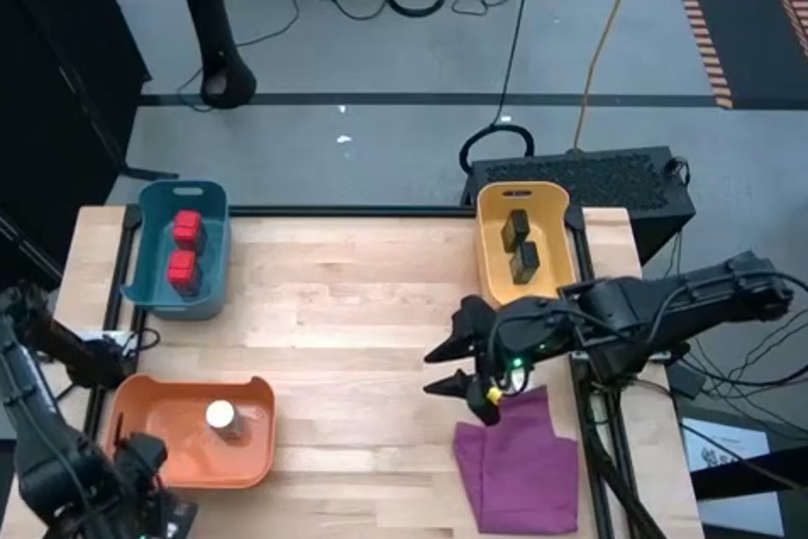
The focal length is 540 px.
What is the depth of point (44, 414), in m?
0.562
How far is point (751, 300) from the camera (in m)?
0.658
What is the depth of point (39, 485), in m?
0.525
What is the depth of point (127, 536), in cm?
56.6
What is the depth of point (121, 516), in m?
0.577
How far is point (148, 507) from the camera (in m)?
0.685
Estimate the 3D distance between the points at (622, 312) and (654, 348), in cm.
29.2
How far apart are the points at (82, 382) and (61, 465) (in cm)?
38.5
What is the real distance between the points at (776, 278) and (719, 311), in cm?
7.8
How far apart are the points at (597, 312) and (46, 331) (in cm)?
70.8
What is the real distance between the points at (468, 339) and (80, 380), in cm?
63.1
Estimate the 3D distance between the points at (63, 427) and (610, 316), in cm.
60.2
